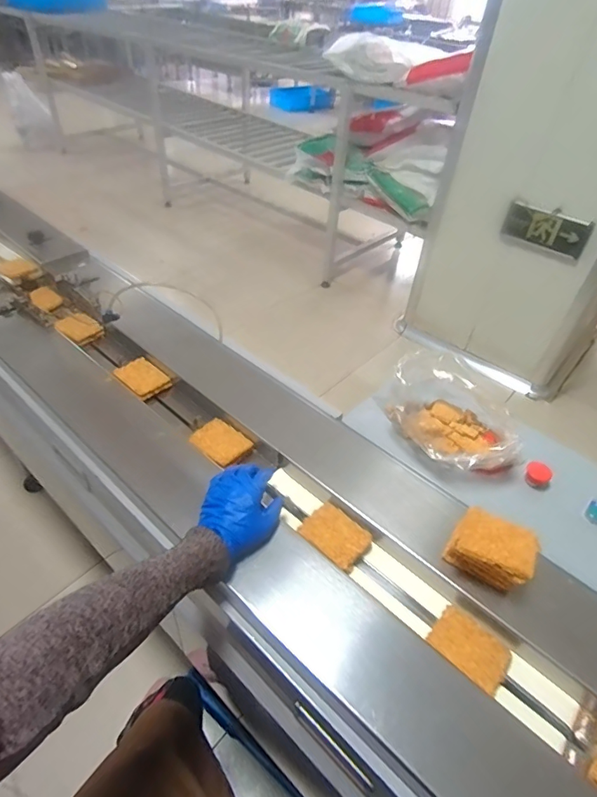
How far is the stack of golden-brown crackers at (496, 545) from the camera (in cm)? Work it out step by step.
Edges: (453, 530), (535, 571)
Actual size: about 12.0 cm
Apparent size = sqrt((535 - 453)^2 + (571 - 530)^2) = 92 px
Focal length: about 470 px
Distance = focal length * actual size / apparent size = 470 * 12.0 / 92 = 61.3 cm
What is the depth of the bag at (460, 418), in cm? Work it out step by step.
Edges: (403, 358), (499, 472)
Actual size: about 25.8 cm
Apparent size = sqrt((499 - 403)^2 + (472 - 358)^2) = 149 px
Distance = focal length * actual size / apparent size = 470 * 25.8 / 149 = 81.4 cm
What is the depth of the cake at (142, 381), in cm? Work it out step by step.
Edges: (113, 372), (172, 384)
Actual size: about 11.6 cm
Apparent size = sqrt((172 - 113)^2 + (384 - 372)^2) = 60 px
Distance = focal length * actual size / apparent size = 470 * 11.6 / 60 = 90.9 cm
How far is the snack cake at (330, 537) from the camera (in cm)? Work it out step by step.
Edges: (312, 513), (362, 556)
Actual size: about 9.6 cm
Apparent size = sqrt((362 - 312)^2 + (556 - 513)^2) = 66 px
Distance = focal length * actual size / apparent size = 470 * 9.6 / 66 = 68.4 cm
